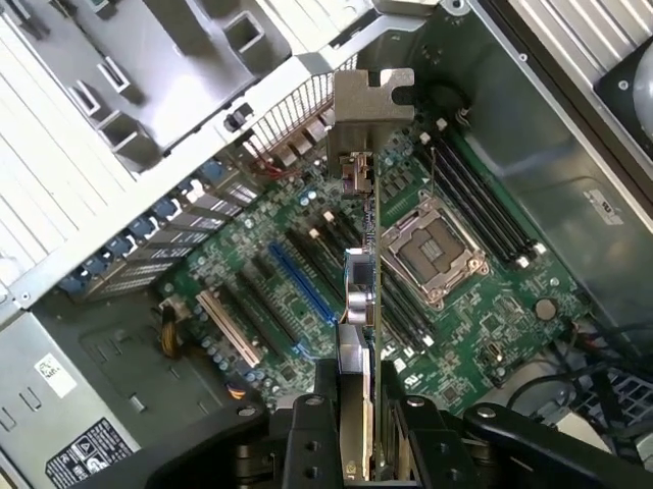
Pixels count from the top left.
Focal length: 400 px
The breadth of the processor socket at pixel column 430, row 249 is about 2.8 in.
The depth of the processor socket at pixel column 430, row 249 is 15.1 in.
